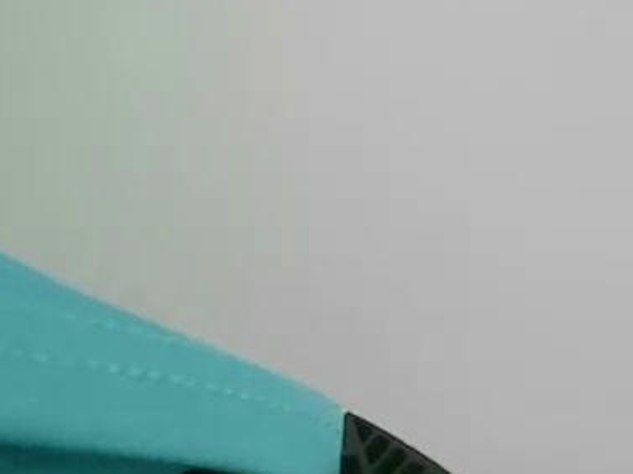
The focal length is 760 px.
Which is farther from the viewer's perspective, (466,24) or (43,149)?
(43,149)

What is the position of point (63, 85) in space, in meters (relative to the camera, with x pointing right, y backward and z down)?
(-0.083, -0.263, -0.050)

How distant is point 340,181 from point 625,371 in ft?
0.408

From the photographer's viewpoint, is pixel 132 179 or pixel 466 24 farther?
pixel 132 179

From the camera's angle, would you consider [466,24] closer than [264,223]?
Yes

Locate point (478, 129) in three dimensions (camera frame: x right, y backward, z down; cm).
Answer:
(5.4, -25.1, -3.6)

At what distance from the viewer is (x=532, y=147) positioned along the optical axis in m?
0.250

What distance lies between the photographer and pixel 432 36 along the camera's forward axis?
0.243 meters

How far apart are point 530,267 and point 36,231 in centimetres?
17.7

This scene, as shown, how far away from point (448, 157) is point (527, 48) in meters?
0.043

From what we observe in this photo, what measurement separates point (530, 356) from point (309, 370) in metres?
0.082

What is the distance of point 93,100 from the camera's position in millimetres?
264

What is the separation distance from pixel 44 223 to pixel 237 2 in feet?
0.346

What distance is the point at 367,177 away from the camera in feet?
0.855

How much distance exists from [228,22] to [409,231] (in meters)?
0.090

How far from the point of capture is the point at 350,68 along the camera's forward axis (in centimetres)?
25.0

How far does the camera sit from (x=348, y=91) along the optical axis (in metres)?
0.252

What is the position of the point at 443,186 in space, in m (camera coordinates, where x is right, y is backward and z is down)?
(0.043, -0.258, -0.017)

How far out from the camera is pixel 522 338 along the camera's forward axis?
0.882 ft

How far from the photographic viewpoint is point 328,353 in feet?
0.923

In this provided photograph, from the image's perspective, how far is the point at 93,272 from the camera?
28.5cm
